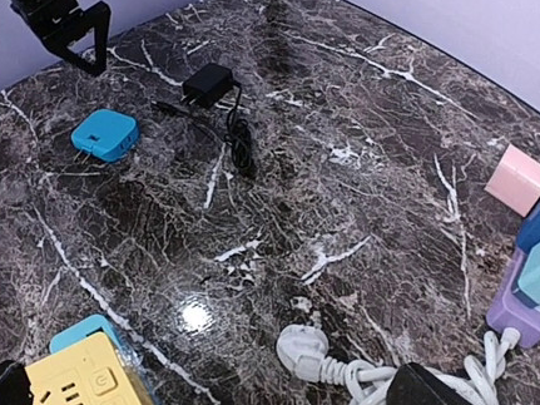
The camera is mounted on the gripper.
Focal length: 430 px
### Going to the purple power strip after the white plug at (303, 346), would the gripper head left or right?
A. left
B. right
B. right

### Which vertical edge of the frame is not the closest one to the purple power strip, right or left?
A. right
B. left
B. left

### Left or right: which direction should I push the pink block at (518, 183) to widen its gap from the photo's centre line?
A. right
B. left
A. right

### If the photo were cut along a vertical line running between the white plug and the pink block at (518, 183), which piece would hold the white plug, the left or right one?
A. left
B. right
A. left

